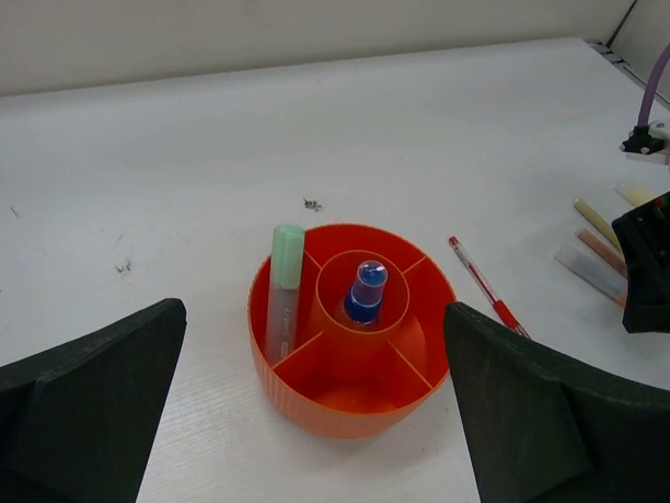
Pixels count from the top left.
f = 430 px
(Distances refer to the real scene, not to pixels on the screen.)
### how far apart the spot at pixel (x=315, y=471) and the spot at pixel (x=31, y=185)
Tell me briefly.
Approximately 39.9 cm.

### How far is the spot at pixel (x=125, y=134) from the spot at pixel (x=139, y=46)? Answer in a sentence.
That's roughly 12.0 cm.

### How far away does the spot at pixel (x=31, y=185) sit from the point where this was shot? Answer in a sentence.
That's 43.4 cm.

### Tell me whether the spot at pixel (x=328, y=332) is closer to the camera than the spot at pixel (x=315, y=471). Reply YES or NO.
YES

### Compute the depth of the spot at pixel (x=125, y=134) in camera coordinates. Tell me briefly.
49.4 cm or so.

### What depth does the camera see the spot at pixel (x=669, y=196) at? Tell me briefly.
33.1 cm from the camera.

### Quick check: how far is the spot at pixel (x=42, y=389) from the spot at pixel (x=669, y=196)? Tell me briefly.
Somewhere around 40.8 cm.

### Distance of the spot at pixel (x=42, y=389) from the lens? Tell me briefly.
Looks like 7.5 cm.

